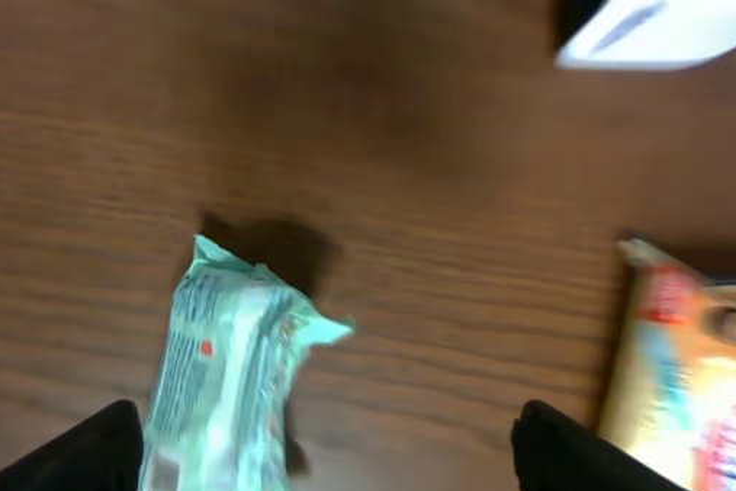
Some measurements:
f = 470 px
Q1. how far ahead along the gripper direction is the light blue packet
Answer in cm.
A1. approximately 6.1 cm

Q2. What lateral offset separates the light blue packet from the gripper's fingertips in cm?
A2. left 2.4 cm

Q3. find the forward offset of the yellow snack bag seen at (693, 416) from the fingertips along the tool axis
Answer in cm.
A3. approximately 7.8 cm

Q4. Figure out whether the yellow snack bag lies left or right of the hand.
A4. right

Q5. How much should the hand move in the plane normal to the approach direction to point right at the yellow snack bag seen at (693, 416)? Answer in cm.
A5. right 15.7 cm, down 7.3 cm

